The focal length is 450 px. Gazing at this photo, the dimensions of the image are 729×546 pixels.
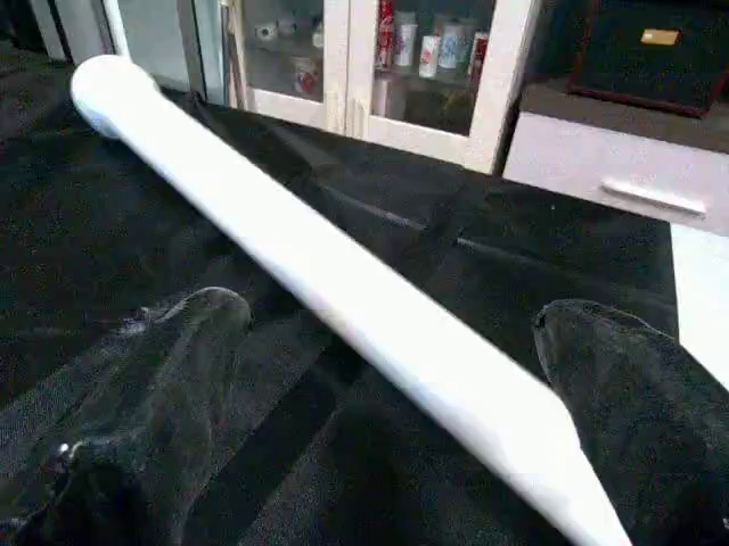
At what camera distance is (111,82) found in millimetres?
318

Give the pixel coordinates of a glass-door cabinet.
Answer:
(423,57)
